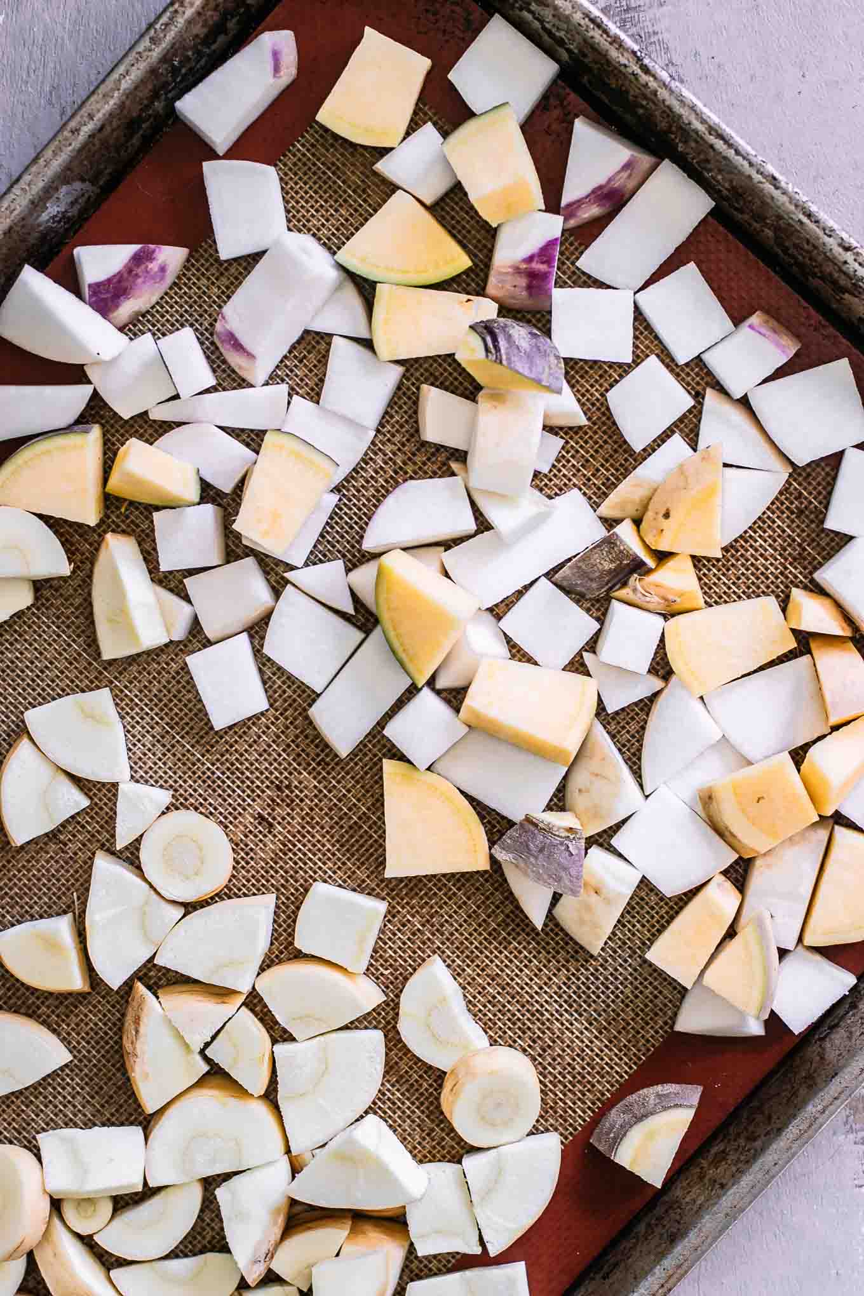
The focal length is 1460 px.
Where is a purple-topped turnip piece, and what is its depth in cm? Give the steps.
Location: (275, 305)
Endpoints: (232, 368), (316, 243)
Apparent span = √((316 − 232)² + (368 − 243)²) = 151 px
Real span ≈ 4.7 cm
Distance from the camera = focal length × real span / apparent span = 1460 × 4.7 / 151 = 45.4 cm
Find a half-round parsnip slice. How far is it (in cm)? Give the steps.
Location: (211, 1133)
Endpoints: (147, 1152), (277, 1115)
Apparent span = √((277 − 147)² + (1152 − 1115)²) = 135 px
Real span ≈ 4.3 cm
Distance from the camera = focal length × real span / apparent span = 1460 × 4.3 / 135 = 46.5 cm
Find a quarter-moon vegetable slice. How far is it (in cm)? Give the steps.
Location: (361, 1171)
Endpoints: (294, 1181), (421, 1167)
Apparent span = √((421 − 294)² + (1181 − 1167)²) = 128 px
Real span ≈ 4.0 cm
Distance from the camera = focal length × real span / apparent span = 1460 × 4.0 / 128 = 45.6 cm
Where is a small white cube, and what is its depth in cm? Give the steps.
Location: (684, 312)
Endpoints: (662, 279), (706, 349)
Apparent span = √((706 − 662)² + (349 − 279)²) = 83 px
Real span ≈ 2.6 cm
Distance from the camera = focal length × real span / apparent span = 1460 × 2.6 / 83 = 45.7 cm
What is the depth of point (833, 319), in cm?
46.1
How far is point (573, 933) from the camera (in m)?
0.463
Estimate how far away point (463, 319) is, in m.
0.449
